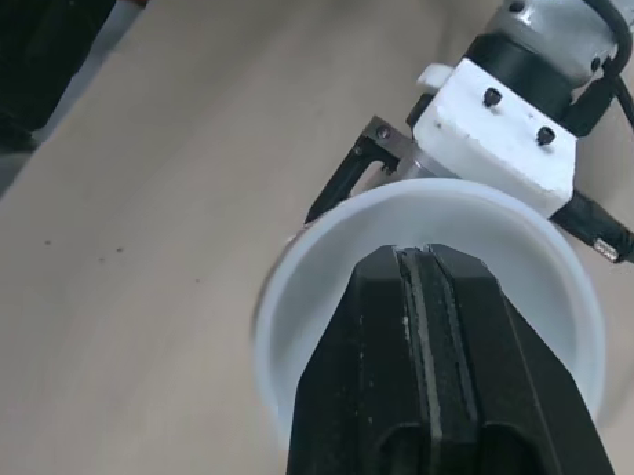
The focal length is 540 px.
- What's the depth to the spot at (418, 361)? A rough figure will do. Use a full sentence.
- Along the camera's viewing axis, the spot at (418, 361) is 6 cm out.
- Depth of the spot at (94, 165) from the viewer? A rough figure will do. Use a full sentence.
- The photo places the spot at (94, 165) at a depth of 26 cm.
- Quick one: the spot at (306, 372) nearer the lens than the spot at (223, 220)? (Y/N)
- Y
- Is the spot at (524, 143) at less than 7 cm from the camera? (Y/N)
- N
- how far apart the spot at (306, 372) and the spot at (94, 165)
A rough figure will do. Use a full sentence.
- The straight-line distance between the spot at (306, 372) and the spot at (94, 165) is 22 cm.
